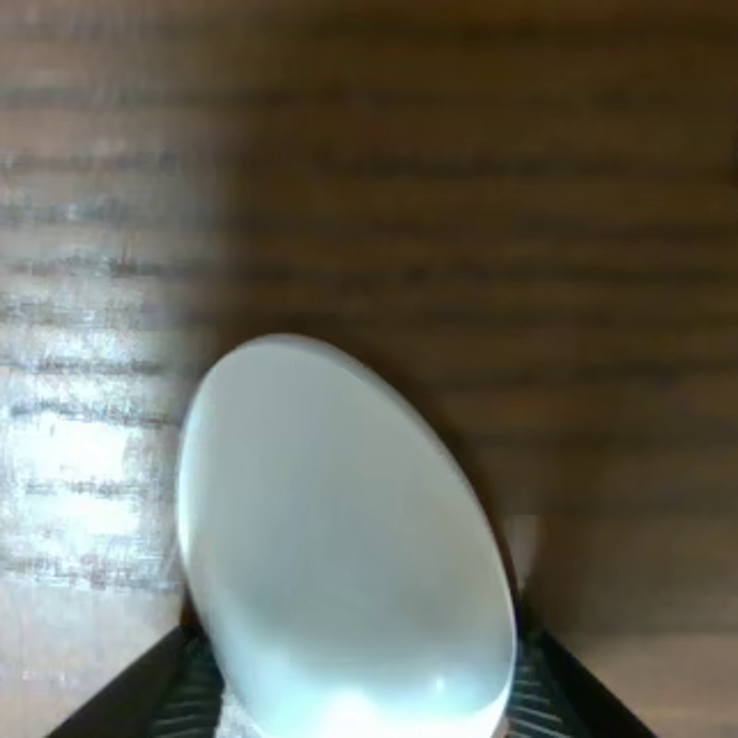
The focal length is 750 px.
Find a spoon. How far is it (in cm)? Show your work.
Location: (341, 559)
Edges: (215, 643), (489, 529)
Size in pixels = sqrt((489 - 215)**2 + (643 - 529)**2) = 297 px
Physical size ~ 3.5 cm
Depth = focal length * physical size / size in pixels = 750 * 3.5 / 297 = 8.8 cm
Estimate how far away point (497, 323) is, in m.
0.077
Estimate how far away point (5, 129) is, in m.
0.070
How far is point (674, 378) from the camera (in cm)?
7.9
